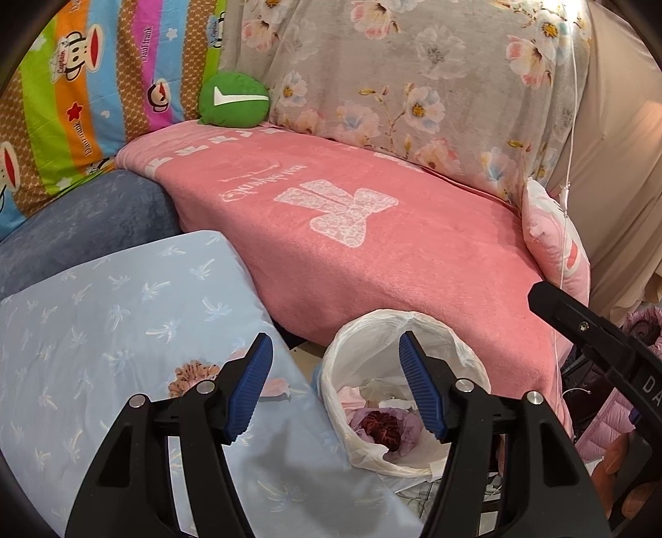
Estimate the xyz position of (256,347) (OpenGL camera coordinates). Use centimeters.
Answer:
(-3.6, -3.4, -10.6)

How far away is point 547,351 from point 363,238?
1.403ft

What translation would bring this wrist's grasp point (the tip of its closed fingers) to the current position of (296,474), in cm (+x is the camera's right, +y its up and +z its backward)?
(-4.2, -17.8, -6.9)

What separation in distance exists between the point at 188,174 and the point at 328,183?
376mm

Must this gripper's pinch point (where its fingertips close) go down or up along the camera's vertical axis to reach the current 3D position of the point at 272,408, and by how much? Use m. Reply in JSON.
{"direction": "down", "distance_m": 0.123}

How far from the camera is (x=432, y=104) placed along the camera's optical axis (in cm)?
71.1

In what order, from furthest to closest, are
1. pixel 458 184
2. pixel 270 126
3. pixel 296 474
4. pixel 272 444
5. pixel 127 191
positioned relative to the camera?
pixel 270 126 → pixel 458 184 → pixel 127 191 → pixel 272 444 → pixel 296 474

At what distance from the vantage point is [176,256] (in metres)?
0.396

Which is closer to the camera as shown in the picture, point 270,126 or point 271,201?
point 271,201

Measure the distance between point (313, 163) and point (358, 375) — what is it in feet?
1.941

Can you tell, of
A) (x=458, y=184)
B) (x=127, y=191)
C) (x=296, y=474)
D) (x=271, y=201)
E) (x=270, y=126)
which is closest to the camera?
(x=296, y=474)

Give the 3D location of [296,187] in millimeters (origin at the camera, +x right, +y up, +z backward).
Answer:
(-96, 195, -572)

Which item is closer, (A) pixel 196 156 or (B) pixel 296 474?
(B) pixel 296 474

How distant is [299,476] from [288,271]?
35.4 cm

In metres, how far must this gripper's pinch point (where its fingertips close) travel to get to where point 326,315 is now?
0.348

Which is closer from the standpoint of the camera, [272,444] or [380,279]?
[272,444]

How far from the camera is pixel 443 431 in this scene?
0.209 ft

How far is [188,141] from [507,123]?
113.8cm

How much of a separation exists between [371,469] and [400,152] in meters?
0.992

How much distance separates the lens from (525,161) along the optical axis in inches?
25.41

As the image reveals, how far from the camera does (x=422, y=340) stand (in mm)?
397

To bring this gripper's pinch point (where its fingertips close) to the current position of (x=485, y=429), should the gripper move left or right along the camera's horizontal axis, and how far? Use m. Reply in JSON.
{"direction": "right", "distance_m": 0.045}

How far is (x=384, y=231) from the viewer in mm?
504

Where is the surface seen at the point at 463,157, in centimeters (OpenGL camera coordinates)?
(46.1, 41.0, -77.8)

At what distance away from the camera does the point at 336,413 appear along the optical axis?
0.249 metres

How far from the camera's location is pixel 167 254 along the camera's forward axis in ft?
1.291

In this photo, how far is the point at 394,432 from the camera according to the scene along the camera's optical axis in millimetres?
379
